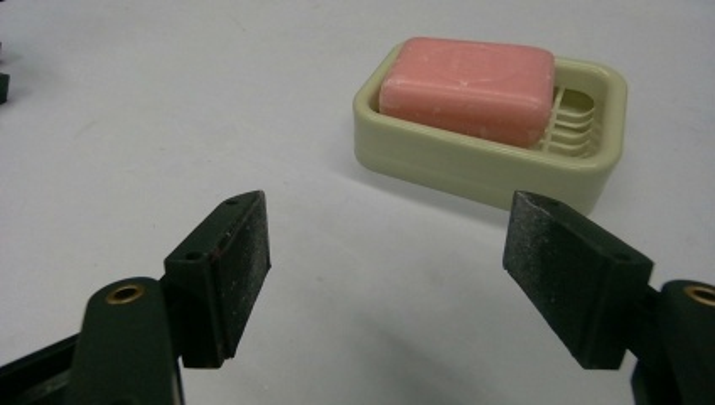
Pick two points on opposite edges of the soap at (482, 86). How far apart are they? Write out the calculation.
True size ≈ 7.4 cm
Edge pixels: (389, 67), (549, 101)
Apparent size = √((549 - 389)² + (101 - 67)²) = 164 px
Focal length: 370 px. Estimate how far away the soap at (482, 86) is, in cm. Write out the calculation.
Distance from the camera = focal length × true size / apparent size = 370 × 7.4 / 164 = 16.7 cm
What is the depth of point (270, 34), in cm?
31.2
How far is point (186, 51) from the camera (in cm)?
30.7
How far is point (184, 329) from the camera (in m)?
0.069
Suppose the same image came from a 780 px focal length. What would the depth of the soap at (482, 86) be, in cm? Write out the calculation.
Distance from the camera = focal length × true size / apparent size = 780 × 7.4 / 164 = 35.2 cm
